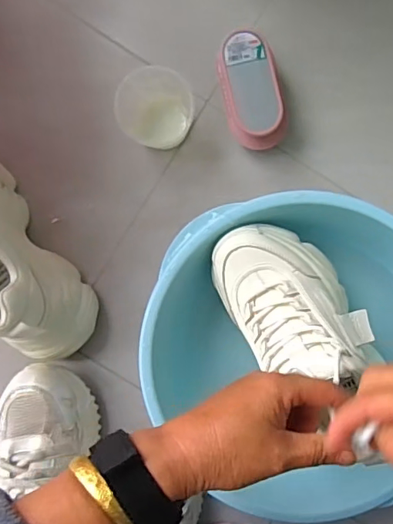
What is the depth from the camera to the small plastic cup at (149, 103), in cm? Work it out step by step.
Edges: (153, 65), (153, 150)
Real span parallel to the image plane ≈ 8.5 cm
Span in pixels = 150 - 65 = 85 px
Focal length ≈ 500 px
Distance = focal length * real span / span in pixels = 500 * 8.5 / 85 = 50.0 cm
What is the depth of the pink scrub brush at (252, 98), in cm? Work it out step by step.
Edges: (238, 31), (265, 151)
Real span parallel to the image plane ≈ 12.4 cm
Span in pixels = sqrt((265 - 238)^2 + (151 - 31)^2) = 123 px
Distance = focal length * real span / span in pixels = 500 * 12.4 / 123 = 50.4 cm
